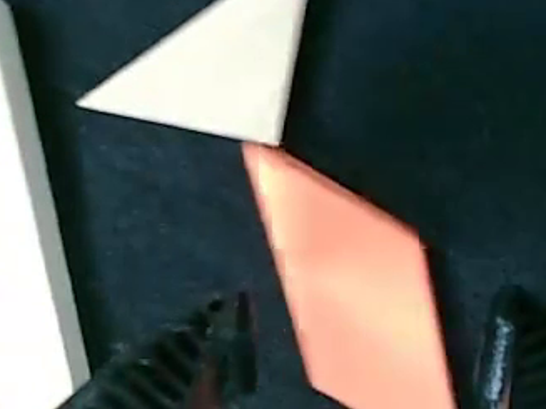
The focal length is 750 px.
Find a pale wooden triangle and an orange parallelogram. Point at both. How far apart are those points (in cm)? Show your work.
Pale wooden triangle: pixel (226, 57), depth ~ 12.8 cm
Orange parallelogram: pixel (356, 297), depth ~ 14.4 cm
Gap across the image ~ 4.8 cm
Depth gap = 14.4 - 12.8 = 1.6 cm
Straight-line distance = sqrt(gap across the image**2 + depth gap**2) = sqrt(4.8**2 + 1.6**2) = 5.1 cm
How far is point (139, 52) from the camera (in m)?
0.130
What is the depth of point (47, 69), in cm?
13.2
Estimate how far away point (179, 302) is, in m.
0.147
